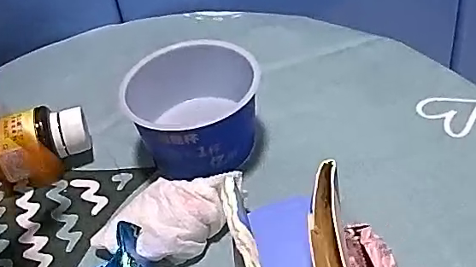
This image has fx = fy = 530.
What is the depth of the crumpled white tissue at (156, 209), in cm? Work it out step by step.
True span ≈ 4.6 cm
Opposite edges: (156, 179), (158, 263)
Span in the image = sqrt((158 - 156)^2 + (263 - 179)^2) = 84 px
Distance = focal length * true span / span in the image = 530 * 4.6 / 84 = 29.0 cm
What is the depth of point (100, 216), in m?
0.30
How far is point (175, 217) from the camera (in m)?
0.27
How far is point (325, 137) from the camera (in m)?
0.34
